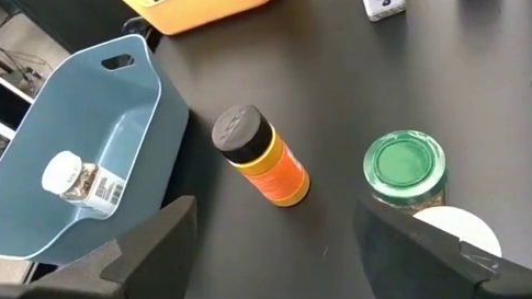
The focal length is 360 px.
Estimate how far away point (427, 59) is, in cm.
35.9
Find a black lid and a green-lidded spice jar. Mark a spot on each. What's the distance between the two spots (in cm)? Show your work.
Black lid: pixel (241, 134), depth ≈ 27.3 cm
Green-lidded spice jar: pixel (405, 168), depth ≈ 20.2 cm
Offset across the image ≈ 9.6 cm
Depth offset = 27.3 − 20.2 = 7.1 cm
Total distance = √(offset across the image² + depth offset²) = √(9.6² + 7.1²) = 11.9 cm
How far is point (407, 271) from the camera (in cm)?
7.7
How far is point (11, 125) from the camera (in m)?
1.272
